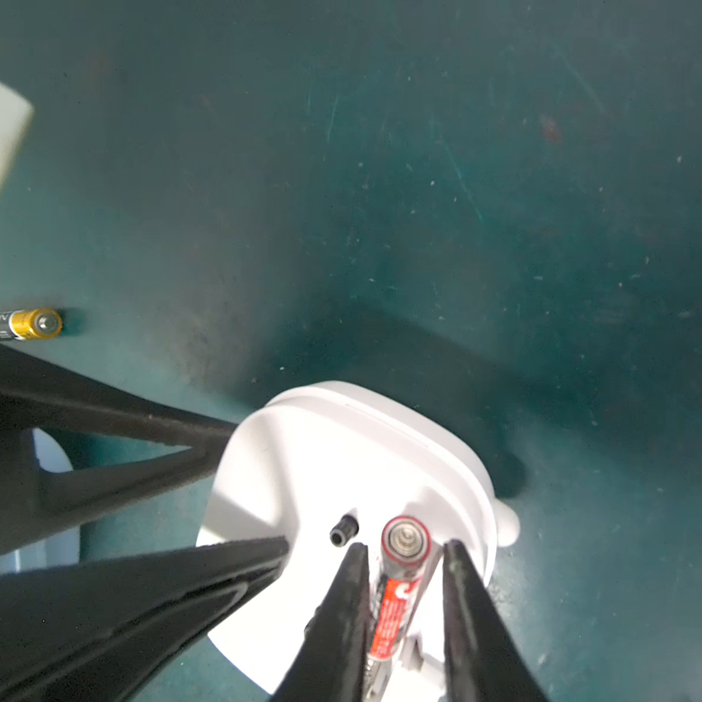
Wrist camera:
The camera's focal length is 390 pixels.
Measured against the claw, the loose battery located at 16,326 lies left.
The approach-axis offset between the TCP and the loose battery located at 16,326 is 0.119 m.
